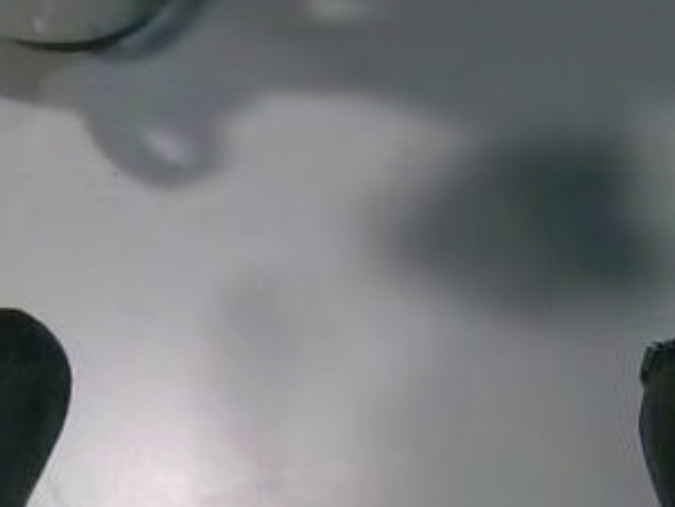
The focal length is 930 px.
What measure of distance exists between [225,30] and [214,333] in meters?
0.103

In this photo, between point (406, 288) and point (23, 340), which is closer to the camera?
point (23, 340)

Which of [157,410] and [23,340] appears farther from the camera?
[157,410]

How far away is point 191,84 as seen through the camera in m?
0.261

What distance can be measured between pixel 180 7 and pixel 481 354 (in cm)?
14.5

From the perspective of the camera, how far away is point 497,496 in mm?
190

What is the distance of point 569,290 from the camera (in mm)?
219

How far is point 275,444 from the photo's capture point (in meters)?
0.200

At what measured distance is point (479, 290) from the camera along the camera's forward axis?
220 millimetres

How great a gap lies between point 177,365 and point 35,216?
0.059m

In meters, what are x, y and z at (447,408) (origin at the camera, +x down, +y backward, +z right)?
(0.034, -0.202, 0.024)

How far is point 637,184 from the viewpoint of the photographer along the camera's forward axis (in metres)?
0.238

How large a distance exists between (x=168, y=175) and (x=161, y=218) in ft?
0.046

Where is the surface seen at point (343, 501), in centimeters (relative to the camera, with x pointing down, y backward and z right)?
(5.2, -19.1, 0.1)

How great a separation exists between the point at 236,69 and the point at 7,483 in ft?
0.652

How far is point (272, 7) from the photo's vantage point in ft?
0.918

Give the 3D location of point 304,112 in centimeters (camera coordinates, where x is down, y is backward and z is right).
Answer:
(-3.8, -25.4, -0.9)

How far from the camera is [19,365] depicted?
0.272 feet

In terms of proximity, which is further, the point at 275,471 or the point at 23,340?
the point at 275,471

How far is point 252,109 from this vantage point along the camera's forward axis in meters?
0.255

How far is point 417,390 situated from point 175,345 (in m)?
0.057
